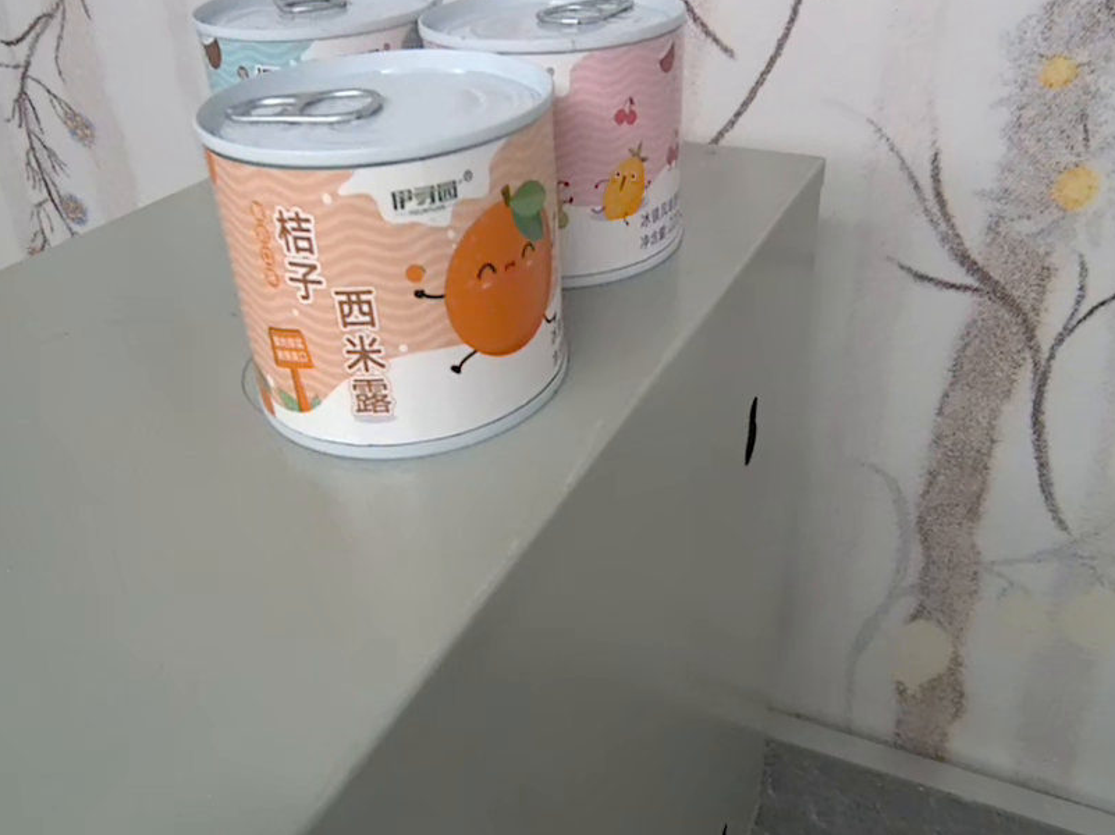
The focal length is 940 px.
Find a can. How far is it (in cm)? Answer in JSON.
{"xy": [377, 162], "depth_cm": 17.1}
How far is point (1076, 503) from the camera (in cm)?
48.7
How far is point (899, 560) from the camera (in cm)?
54.1
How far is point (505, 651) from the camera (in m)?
0.178
